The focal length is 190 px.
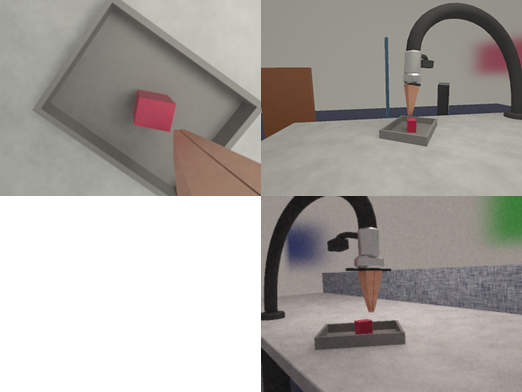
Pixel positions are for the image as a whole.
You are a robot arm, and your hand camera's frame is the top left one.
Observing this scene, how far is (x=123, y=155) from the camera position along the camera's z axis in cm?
21.5

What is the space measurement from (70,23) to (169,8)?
0.345ft

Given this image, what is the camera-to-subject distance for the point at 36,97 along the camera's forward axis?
0.205m

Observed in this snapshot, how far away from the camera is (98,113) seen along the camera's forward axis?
0.207 m

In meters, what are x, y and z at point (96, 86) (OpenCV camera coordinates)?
(-0.037, -0.013, 0.200)

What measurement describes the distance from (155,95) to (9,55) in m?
0.164

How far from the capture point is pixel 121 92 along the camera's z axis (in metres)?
0.202

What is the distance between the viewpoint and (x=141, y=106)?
0.167 meters

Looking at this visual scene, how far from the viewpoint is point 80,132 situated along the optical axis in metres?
0.195

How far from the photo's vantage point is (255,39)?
0.630 ft

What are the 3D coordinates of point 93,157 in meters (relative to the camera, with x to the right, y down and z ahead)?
(-0.044, 0.067, 0.223)

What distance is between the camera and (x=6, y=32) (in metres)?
0.188
